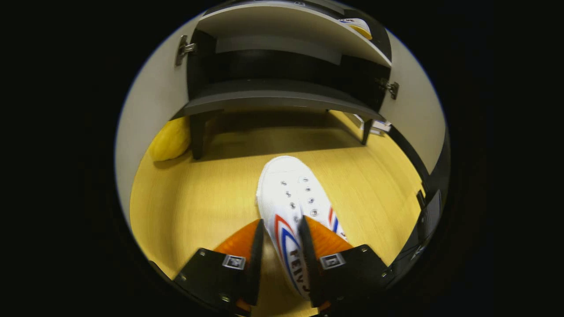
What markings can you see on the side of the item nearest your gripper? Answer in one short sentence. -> It has red and blue stripes along its side, with some dark lettering.
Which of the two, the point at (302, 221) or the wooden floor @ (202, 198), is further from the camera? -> the wooden floor @ (202, 198)
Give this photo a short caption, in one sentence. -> A robotic gripper reaches for a white sneaker in front of an open cabinet.
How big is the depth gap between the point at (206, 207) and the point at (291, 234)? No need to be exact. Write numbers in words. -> forty-five millimetres
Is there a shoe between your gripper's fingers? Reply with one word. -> Yes
